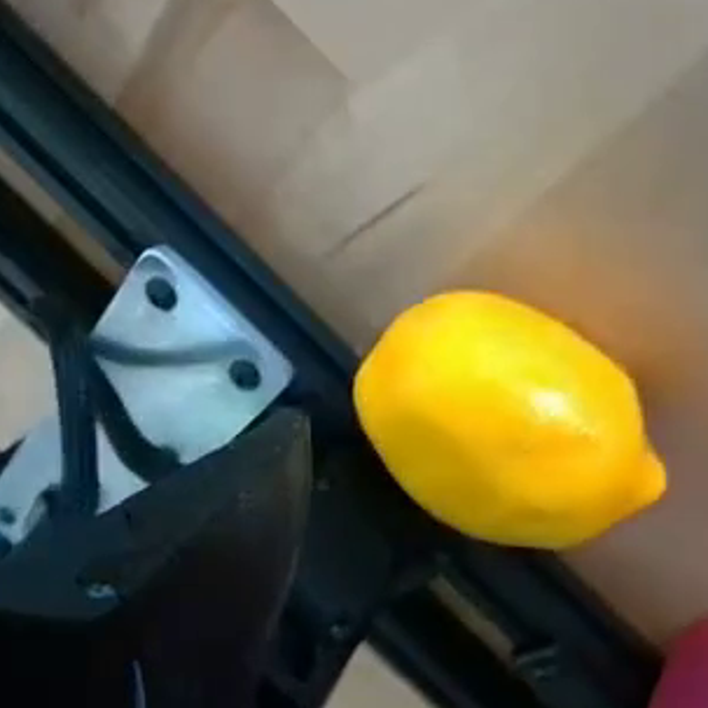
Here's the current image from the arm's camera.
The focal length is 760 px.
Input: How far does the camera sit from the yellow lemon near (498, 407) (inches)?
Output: roughly 6.1 in
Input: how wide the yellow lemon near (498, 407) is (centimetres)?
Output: roughly 6.3 cm
